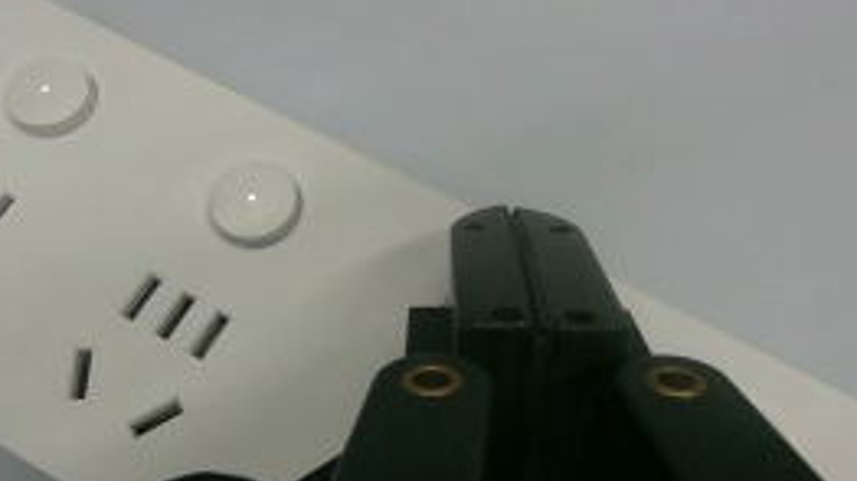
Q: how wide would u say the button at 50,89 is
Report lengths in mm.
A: about 15mm
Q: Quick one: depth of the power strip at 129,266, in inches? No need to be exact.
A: about 4in
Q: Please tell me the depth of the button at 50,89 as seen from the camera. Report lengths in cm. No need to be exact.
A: about 12cm
